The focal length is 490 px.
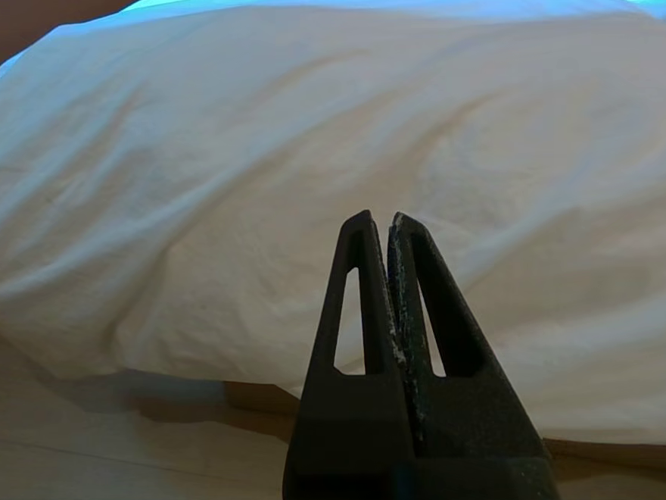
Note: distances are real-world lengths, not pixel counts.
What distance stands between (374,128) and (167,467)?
654mm

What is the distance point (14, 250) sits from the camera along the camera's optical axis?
54.4 centimetres

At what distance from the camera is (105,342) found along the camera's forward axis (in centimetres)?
58.1

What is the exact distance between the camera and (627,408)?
42.3cm

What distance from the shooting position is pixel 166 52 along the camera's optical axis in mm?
544

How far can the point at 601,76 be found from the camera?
45.1 centimetres

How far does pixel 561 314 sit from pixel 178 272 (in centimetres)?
36.6

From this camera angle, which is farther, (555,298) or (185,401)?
(185,401)

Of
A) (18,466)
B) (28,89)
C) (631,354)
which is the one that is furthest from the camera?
(18,466)

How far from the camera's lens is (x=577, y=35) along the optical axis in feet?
1.781

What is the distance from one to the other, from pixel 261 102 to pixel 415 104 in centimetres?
15.3

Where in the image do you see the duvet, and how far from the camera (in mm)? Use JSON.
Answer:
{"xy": [350, 142], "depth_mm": 456}

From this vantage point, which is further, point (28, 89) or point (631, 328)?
point (28, 89)

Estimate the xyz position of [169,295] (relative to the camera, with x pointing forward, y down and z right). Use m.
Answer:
(0.508, 0.045, -0.166)

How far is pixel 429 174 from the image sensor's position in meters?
0.445

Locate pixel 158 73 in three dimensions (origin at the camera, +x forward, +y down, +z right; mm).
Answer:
(528, -189, -186)

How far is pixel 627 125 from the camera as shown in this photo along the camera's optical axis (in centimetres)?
42.2

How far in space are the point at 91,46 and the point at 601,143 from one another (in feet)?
1.841
